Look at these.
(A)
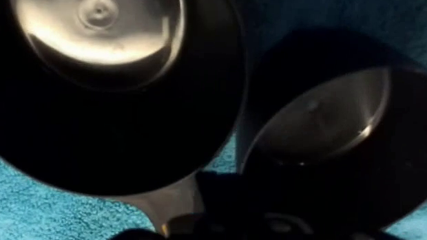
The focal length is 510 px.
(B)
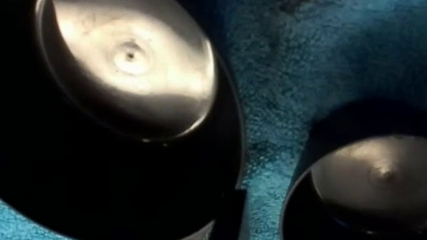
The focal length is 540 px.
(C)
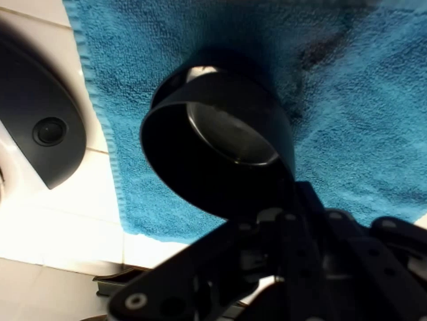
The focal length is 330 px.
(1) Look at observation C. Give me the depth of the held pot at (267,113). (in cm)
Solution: 16.1cm
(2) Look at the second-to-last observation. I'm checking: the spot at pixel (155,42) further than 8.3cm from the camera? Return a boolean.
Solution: true
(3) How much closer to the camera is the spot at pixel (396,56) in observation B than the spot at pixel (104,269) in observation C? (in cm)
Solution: 28.1cm
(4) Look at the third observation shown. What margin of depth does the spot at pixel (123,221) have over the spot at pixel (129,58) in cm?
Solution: 13.6cm
